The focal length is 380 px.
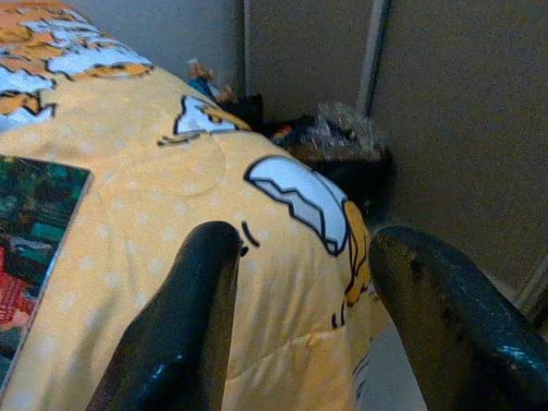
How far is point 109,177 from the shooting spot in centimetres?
34.9

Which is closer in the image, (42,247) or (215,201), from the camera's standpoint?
(42,247)

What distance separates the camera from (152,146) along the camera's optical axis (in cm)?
39.9

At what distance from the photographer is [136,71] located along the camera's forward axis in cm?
59.9

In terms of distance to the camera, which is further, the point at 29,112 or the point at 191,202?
the point at 29,112

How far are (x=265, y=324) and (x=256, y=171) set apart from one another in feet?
0.493

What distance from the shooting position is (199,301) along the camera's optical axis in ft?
0.216

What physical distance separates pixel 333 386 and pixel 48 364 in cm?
26.3

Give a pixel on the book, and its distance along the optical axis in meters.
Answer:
(23, 256), 0.277 meters

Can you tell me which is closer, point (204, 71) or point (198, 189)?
point (198, 189)

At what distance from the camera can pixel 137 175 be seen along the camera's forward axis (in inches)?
13.99

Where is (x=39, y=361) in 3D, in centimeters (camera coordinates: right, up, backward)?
(-14.9, -9.9, -24.0)

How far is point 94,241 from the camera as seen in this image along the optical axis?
29.1cm

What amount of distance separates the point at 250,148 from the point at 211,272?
0.355 metres

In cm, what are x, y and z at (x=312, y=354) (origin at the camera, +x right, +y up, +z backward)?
(3.8, -14.5, -36.3)

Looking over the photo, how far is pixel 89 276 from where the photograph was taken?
0.272 m

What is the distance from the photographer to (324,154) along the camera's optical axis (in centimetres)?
100.9

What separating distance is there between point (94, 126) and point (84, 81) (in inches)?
6.49
